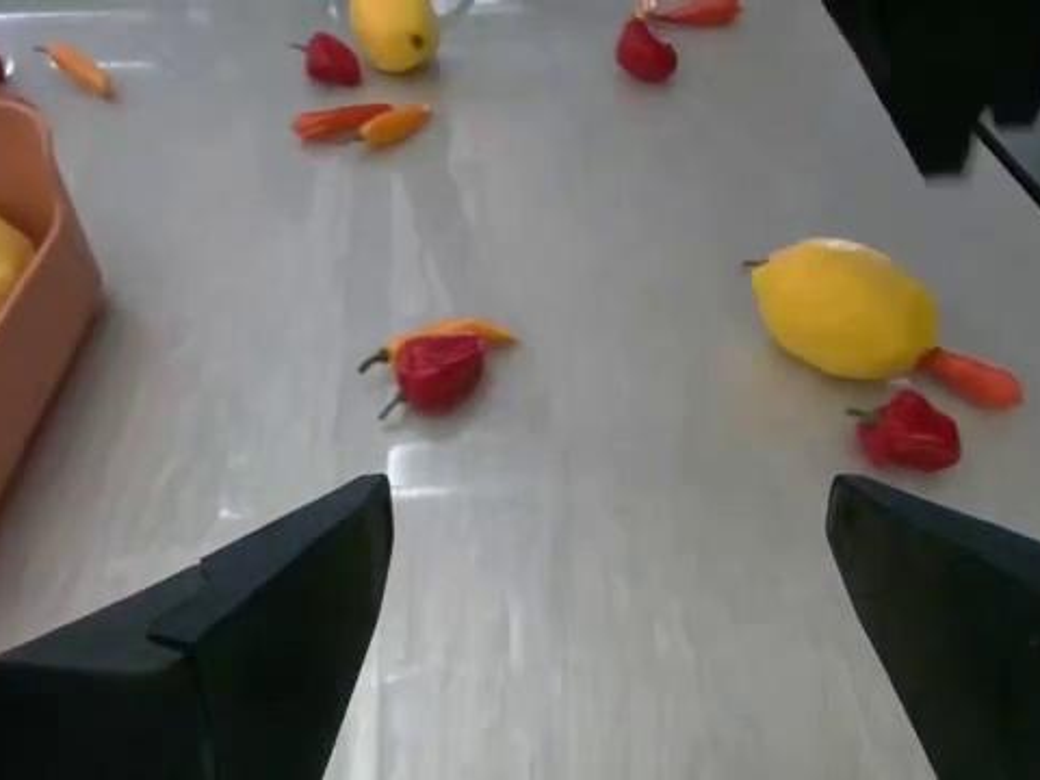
Input: From which side should air be blown at the red pepper located at (906, 432) to move it away from the photo's middle, right or left?
Output: left
Input: If I add a logo on one half, which half makes it overlap the red pepper located at (906, 432), left or right?
Output: right
